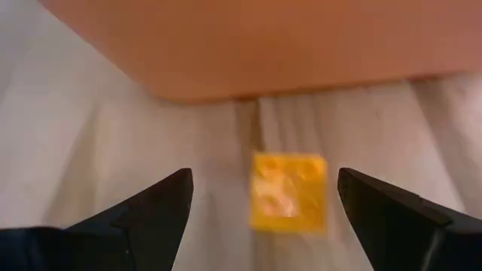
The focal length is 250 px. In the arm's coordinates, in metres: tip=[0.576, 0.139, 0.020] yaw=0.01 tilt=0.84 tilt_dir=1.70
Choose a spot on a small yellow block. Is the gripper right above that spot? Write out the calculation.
Small yellow block: pixel (290, 191)
Where the gripper would land: (269, 177)
Error right in the picture ≈ 0.008 m
Error up in the picture ≈ -0.007 m
Picture right, in the arm's axes = (cos(yaw), sin(yaw)) = (cos(0.01), sin(0.01)) = (1.000, 0.010)
Picture up, in the arm's axes = (-sin(yaw), cos(yaw)) = (-0.010, 1.000)
Move = error right × picture right + error up × picture up = 0.008 × (1.000, 0.010) + (-0.007) × (-0.010, 1.000) = (0.008, -0.007) m
New position = tip + move = (0.576, 0.139) + (0.008, -0.007) = (0.584, 0.132) m
Length of the move = √(0.008² + (-0.007)²) = 0.011 m
Lined up (within 0.02 m)? 0.011 < 0.02, so yes
